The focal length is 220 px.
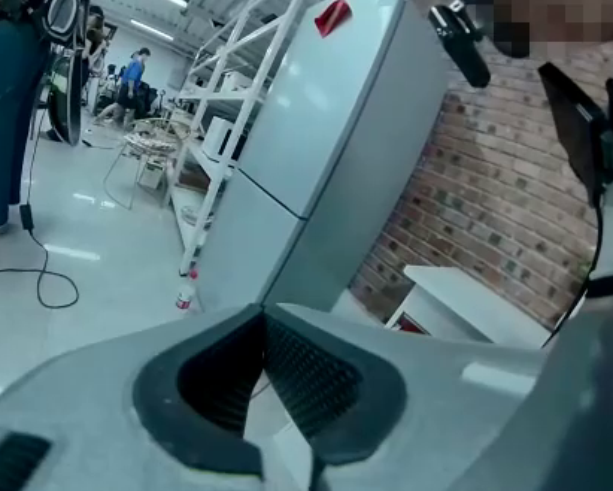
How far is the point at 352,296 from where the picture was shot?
1.19m

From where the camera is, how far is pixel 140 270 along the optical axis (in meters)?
0.98

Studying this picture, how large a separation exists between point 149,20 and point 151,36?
378 millimetres

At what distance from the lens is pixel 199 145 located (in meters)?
1.47

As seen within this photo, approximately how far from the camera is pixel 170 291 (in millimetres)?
997

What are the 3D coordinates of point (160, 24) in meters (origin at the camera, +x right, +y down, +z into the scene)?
(-2.792, -4.350, 2.475)

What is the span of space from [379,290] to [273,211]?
0.68 meters

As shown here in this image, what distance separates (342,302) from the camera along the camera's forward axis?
46.36 inches

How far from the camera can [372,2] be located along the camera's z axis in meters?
0.46

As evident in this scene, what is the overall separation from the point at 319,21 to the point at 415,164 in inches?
28.03

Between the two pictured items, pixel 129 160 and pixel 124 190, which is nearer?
pixel 124 190

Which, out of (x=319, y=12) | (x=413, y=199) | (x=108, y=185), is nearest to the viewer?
(x=319, y=12)

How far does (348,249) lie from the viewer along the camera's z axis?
3.061ft

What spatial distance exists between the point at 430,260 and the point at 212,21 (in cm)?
392.8

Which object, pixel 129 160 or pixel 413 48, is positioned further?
pixel 129 160

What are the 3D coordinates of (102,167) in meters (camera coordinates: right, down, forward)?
(-1.998, -0.678, 1.554)

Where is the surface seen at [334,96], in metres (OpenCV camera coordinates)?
(0.101, -0.433, 0.578)

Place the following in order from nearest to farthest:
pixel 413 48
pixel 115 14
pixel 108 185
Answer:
pixel 413 48
pixel 108 185
pixel 115 14

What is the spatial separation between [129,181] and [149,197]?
1.211 ft

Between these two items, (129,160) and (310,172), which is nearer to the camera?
(310,172)

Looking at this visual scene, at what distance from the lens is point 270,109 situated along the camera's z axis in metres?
0.80

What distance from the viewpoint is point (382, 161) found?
75.5 cm

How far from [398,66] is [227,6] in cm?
410.9
